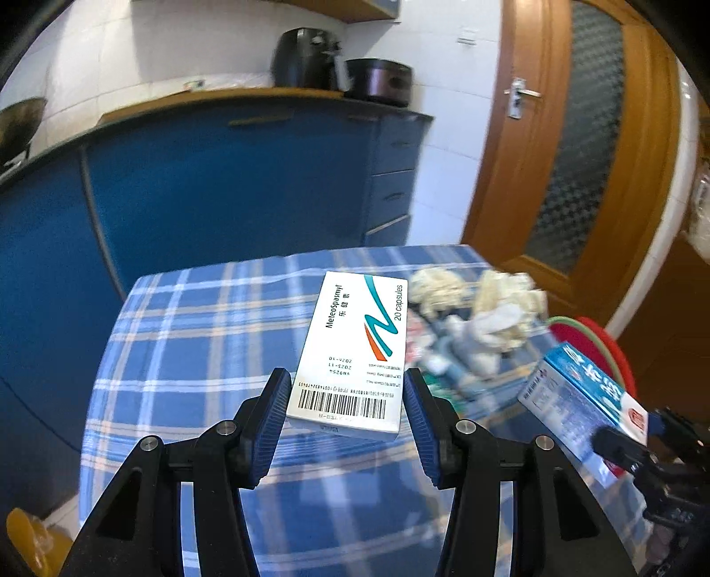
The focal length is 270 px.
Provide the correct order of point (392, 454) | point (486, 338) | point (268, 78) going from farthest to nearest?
point (268, 78) > point (486, 338) > point (392, 454)

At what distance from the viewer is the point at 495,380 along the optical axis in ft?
0.788

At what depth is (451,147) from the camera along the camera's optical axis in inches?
39.80

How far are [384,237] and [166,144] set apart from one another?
0.970 metres

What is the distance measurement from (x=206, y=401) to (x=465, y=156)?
4.096 ft

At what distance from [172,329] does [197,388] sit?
87mm

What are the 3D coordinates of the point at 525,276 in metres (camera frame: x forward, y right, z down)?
(0.240, 0.182, -0.028)

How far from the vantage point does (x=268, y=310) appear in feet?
0.952

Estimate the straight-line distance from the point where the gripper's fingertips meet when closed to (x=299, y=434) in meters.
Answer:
0.095

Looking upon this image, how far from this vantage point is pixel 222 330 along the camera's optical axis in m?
0.261

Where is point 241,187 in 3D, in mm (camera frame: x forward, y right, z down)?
(532, -235, -257)

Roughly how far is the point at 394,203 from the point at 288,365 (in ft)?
3.459

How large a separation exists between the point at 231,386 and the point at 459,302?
0.816 ft

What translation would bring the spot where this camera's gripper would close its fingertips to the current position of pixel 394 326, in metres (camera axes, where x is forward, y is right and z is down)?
(0.006, 0.023, -0.023)

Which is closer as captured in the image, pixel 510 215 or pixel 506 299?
pixel 506 299

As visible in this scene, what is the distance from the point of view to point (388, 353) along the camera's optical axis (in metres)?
0.127

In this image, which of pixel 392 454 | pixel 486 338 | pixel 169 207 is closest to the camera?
pixel 392 454

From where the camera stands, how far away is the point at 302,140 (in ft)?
1.940

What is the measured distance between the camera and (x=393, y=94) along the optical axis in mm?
810

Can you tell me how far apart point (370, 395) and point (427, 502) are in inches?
4.69

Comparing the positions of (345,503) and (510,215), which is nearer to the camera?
(345,503)

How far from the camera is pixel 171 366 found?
0.218 metres

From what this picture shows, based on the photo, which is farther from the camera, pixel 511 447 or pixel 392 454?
pixel 392 454

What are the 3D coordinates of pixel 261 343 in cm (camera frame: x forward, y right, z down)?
(25.4, -8.4, 3.8)

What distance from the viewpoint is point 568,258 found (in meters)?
0.874

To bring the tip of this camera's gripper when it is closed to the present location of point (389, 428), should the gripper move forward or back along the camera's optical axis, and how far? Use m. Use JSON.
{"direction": "back", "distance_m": 0.025}

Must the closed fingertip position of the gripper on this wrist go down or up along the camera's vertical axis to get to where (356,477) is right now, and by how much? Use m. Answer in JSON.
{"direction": "down", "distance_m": 0.089}
